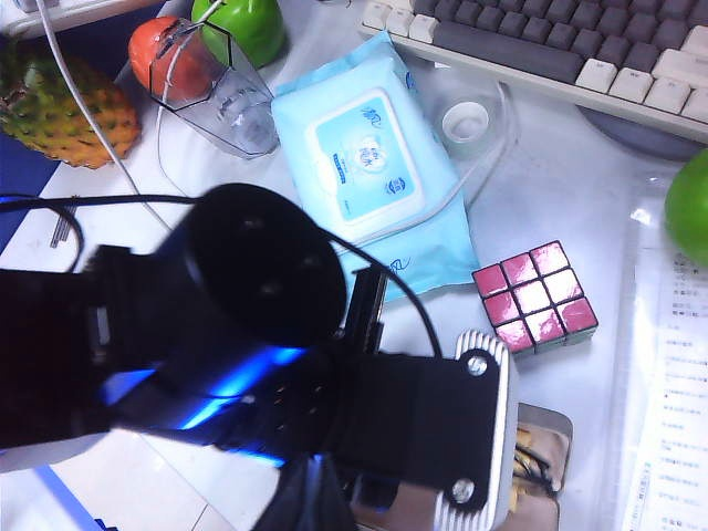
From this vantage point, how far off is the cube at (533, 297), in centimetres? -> 31.0
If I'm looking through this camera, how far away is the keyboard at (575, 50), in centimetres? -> 36.1
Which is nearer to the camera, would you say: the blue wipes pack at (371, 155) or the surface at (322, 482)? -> surface at (322, 482)
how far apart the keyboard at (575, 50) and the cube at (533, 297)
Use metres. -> 0.186
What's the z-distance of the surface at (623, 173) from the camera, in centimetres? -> 36.6
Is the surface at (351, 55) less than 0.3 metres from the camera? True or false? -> false
